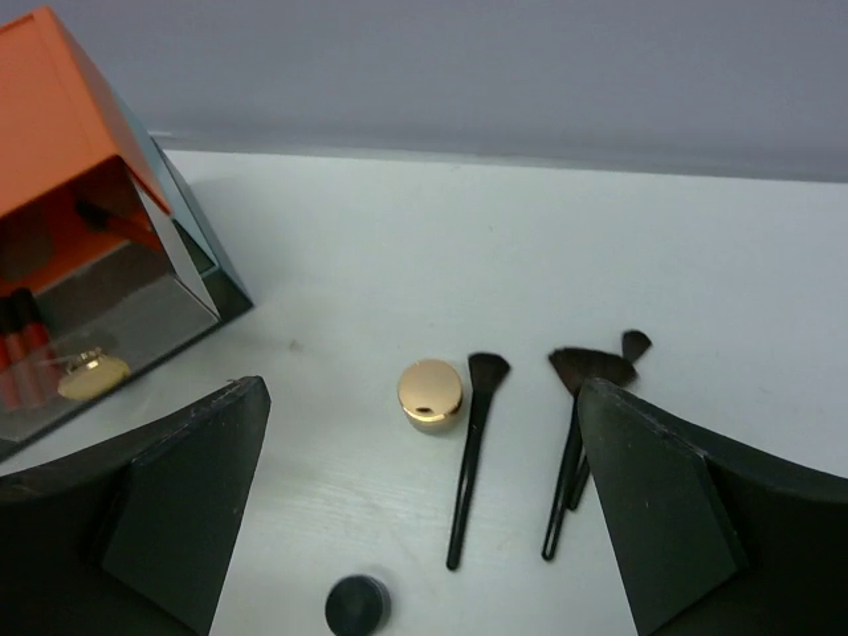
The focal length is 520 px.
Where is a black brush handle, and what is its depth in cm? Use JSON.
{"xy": [481, 400], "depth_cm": 47.1}
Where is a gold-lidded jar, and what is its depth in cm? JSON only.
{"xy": [431, 384], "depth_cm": 44.2}
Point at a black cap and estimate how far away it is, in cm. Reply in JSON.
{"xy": [358, 602], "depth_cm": 38.4}
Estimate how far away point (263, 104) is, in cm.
65.8
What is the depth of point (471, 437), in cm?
45.6
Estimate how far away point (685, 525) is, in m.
0.088
